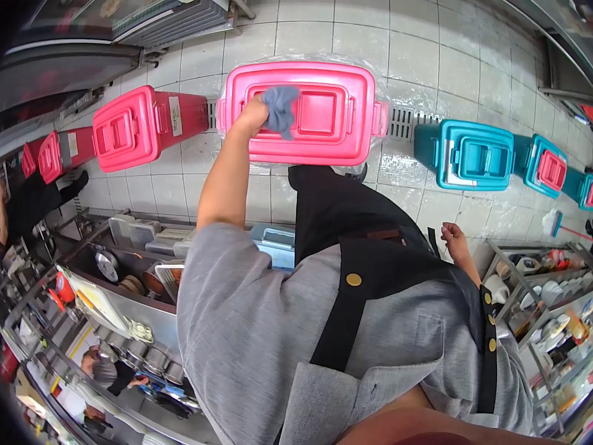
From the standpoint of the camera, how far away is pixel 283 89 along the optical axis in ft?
1.442

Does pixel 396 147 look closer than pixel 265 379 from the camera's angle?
No

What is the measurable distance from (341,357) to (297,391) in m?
0.053

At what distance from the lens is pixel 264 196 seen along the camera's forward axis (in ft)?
4.435

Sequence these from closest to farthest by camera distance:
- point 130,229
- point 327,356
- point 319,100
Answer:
point 327,356, point 319,100, point 130,229

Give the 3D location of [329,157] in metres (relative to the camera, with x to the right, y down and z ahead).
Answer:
(0.096, -0.192, 0.654)

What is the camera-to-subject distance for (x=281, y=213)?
1.357 metres

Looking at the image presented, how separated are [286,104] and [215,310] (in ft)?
1.477

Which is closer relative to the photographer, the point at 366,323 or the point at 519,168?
the point at 366,323

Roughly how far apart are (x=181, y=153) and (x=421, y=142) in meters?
1.393

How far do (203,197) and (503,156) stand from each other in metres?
1.083

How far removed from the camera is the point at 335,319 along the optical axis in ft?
0.603

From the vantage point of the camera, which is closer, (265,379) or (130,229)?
(265,379)

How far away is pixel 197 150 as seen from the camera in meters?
1.249

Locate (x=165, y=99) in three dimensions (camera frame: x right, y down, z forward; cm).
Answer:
(-54.0, -49.2, 71.4)

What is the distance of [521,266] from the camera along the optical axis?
0.947 meters

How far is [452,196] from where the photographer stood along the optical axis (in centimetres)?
115.7

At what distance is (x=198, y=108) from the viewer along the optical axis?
1.092 metres

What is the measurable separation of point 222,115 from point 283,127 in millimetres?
277

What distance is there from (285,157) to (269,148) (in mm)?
67

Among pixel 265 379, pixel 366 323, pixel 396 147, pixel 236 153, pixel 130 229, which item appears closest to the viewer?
pixel 265 379

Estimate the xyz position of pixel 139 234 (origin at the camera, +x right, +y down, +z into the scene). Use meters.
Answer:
(-1.024, 0.077, 1.230)

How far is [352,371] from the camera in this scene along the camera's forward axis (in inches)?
5.90
